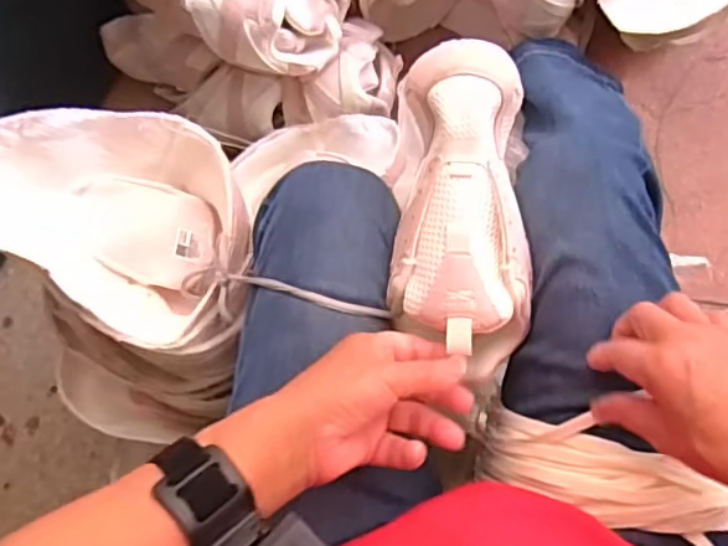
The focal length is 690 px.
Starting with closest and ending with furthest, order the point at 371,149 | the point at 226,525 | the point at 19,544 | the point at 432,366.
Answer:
the point at 19,544, the point at 226,525, the point at 432,366, the point at 371,149

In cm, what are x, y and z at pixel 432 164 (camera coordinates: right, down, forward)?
(4.6, -7.1, 44.4)

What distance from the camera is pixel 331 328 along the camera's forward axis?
453 mm

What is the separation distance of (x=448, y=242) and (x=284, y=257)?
0.113 metres

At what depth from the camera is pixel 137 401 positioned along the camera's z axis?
64.8cm

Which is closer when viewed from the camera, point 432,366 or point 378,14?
point 432,366

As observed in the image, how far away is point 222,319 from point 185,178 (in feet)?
0.481

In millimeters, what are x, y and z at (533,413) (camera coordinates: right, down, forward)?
(116, 95, 458)

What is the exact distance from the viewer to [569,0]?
0.704 m

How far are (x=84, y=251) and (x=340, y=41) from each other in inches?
13.84

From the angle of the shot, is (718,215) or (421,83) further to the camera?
(718,215)

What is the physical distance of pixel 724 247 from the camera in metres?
0.809

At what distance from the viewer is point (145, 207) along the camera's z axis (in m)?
0.570

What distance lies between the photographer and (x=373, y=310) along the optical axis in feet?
1.531

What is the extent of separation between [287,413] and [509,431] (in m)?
0.172

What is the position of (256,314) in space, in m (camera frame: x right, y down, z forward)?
(-0.070, 0.027, 0.479)

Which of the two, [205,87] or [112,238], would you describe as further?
[205,87]

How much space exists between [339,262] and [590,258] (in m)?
0.166

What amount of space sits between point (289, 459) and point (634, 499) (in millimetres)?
203

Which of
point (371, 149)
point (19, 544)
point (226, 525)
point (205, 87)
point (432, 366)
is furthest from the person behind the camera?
point (205, 87)

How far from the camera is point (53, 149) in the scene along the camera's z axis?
52.2 cm

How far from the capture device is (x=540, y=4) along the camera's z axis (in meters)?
0.691

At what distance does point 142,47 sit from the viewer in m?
0.820
